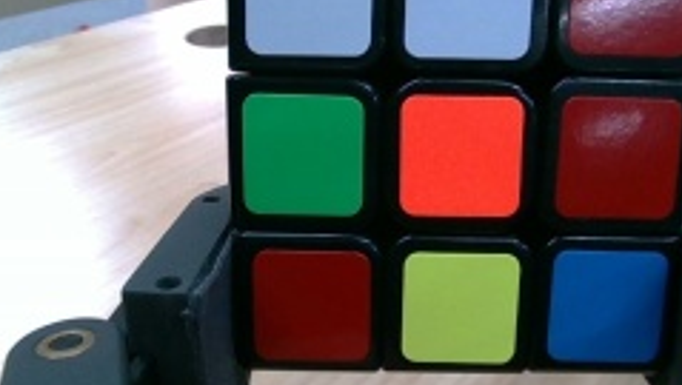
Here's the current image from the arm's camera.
<question>Which of the spot at pixel (272, 112) and the spot at pixel (221, 9) is the camera farther from?</question>
<answer>the spot at pixel (221, 9)</answer>
<question>Tell me how far into the scene the spot at pixel (583, 86) sits, measured from the camera.</question>
<answer>about 7.6 centimetres</answer>
<question>Roughly how much farther back than the spot at pixel (423, 260) is the spot at pixel (64, 166)?</question>
<answer>about 23.8 centimetres</answer>
